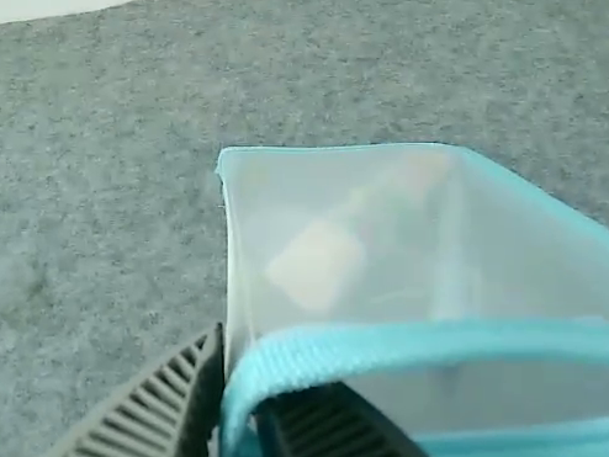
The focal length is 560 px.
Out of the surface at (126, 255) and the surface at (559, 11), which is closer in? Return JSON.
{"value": "surface at (126, 255)"}

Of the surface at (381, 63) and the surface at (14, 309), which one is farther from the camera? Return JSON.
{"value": "surface at (381, 63)"}

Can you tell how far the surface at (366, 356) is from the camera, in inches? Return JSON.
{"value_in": 4.1}

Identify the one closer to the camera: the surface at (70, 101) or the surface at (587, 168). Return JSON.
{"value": "surface at (587, 168)"}

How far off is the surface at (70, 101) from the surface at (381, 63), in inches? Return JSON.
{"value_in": 6.9}

